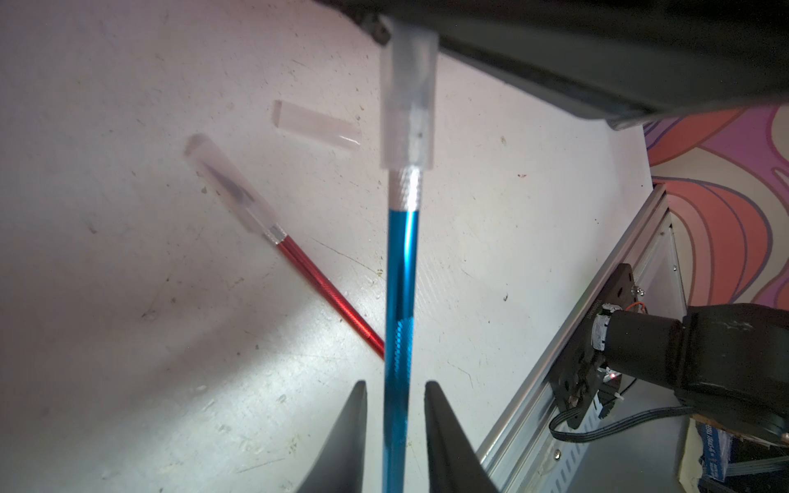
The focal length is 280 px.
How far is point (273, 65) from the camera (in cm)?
13.2
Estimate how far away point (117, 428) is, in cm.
10.3
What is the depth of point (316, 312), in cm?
14.4
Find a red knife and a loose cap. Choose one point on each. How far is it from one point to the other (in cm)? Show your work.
Red knife: at (328, 295), depth ≈ 14.3 cm
Loose cap: at (316, 125), depth ≈ 14.2 cm
Difference across the image ≈ 8.2 cm
Depth difference = 14.3 − 14.2 = 0.1 cm
Total distance = √(difference across the image² + depth difference²) = √(8.2² + 0.1²) = 8.2 cm
